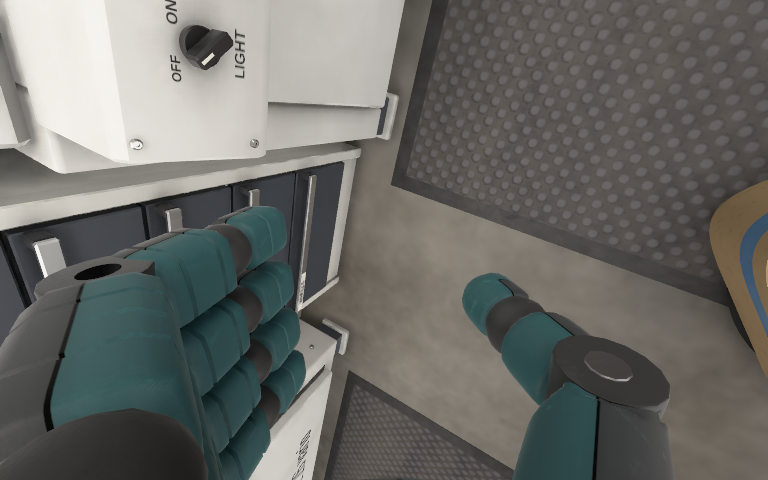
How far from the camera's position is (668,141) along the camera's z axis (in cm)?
58.7

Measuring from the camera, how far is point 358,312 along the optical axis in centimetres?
109.8

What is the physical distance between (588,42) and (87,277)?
78.3 cm

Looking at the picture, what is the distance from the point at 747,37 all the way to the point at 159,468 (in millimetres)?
841

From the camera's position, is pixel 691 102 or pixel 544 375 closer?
pixel 544 375

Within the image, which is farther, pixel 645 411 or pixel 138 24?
pixel 138 24

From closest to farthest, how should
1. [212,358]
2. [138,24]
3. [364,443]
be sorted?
[212,358] < [138,24] < [364,443]

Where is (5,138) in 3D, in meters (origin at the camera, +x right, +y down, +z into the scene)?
(-0.313, -0.084, 0.263)

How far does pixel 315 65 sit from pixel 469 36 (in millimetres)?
394

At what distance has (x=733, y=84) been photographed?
528 mm

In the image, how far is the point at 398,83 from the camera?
0.78 meters

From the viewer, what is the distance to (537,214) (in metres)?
0.73

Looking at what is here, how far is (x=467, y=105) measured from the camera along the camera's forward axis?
0.72m

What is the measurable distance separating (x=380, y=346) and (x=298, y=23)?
37.58 inches

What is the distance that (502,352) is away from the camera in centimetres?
13.3

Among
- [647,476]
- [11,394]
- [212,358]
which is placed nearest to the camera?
[11,394]

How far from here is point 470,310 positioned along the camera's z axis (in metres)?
0.16

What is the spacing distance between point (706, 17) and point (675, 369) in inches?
27.29

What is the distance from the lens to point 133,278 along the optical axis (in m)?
0.08

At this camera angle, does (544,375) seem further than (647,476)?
Yes

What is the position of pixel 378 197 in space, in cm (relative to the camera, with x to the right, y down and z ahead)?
(-1.6, -12.2, 91.5)

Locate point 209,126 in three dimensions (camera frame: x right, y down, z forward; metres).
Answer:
(-0.142, -0.092, 0.259)

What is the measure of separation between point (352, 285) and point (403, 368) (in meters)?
0.34
